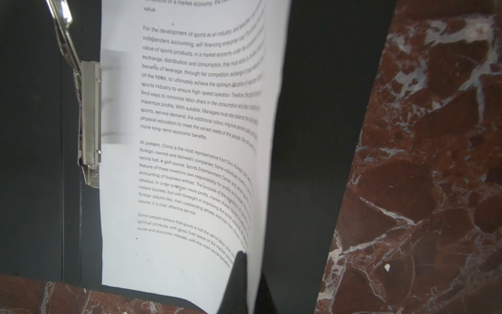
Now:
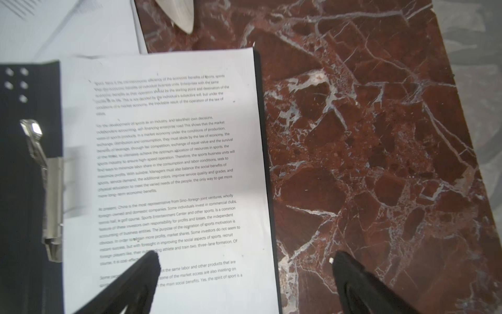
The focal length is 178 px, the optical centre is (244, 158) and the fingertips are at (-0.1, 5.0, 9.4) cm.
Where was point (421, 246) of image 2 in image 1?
[495, 281]
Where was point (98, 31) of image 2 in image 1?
out of view
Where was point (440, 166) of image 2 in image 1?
out of view
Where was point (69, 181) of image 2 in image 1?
[107, 98]
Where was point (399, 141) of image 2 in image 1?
out of view
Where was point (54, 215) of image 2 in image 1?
[90, 137]
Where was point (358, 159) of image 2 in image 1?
[475, 167]
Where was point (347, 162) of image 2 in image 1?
[459, 167]
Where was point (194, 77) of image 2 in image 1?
out of view
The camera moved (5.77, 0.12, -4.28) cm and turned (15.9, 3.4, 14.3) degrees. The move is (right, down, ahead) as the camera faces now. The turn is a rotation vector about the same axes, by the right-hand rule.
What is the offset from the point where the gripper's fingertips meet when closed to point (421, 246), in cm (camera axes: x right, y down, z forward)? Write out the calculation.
In image 1: (495, 281)
Lens distortion: small
Without the rotation = (495, 281) rotated by (-15.9, -3.4, -14.3) degrees = (541, 274)
Shift in x = 541 - 421 = 120 px
Pixels from centre = 541 - 244 = 297 px
Depth = (focal length * move right - pixels from centre * move ahead) / shift = (178 * 5.77 - 297 * (-4.28)) / 120 = (1027.06 - (-1271.16)) / 120 = 2298.22 / 120 = 19.2 cm
Right of the camera ~ 19.2 cm
Down from the camera ~ 8.9 cm
From the fingertips = (right, down, depth) - fingertips = (19.2, 8.9, 19.2) - (-0.1, 5.0, 9.4) = (19.3, 3.9, 9.8) cm
Between the fingers? no
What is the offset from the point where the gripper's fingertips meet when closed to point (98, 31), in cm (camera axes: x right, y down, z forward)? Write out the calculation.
In image 1: out of view, so can't triangulate
Depth ~ 20.0 cm
Right of the camera ~ -16.4 cm
Down from the camera ~ -13.4 cm
From the fingertips = (right, down, depth) - fingertips = (-16.4, -13.4, 20.0) - (-0.1, 5.0, 9.4) = (-16.3, -18.4, 10.6) cm
Between the fingers? no
